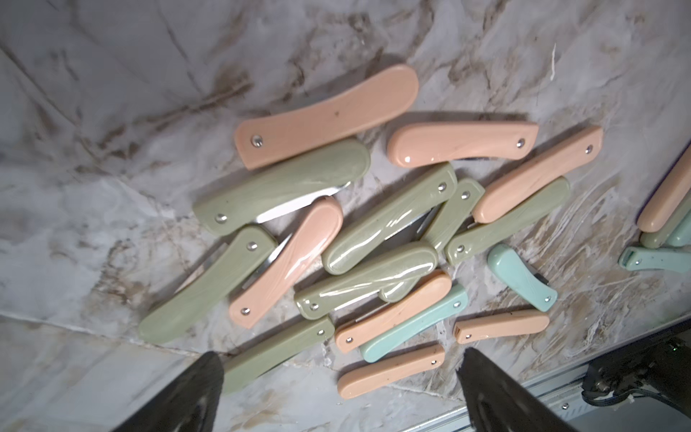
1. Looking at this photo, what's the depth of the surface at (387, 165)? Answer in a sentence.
From the viewpoint of this photo, the surface at (387, 165) is 14.9 centimetres away.
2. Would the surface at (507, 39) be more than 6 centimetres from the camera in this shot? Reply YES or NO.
YES
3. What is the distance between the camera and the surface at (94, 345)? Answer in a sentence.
The depth of the surface at (94, 345) is 15.2 centimetres.
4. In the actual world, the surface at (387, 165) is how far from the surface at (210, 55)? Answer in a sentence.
The estimated distance from the surface at (210, 55) to the surface at (387, 165) is 10.4 centimetres.
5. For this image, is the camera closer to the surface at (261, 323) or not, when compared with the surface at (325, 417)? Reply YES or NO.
YES
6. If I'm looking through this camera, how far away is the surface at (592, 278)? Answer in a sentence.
The estimated depth of the surface at (592, 278) from the camera is 23.6 centimetres.
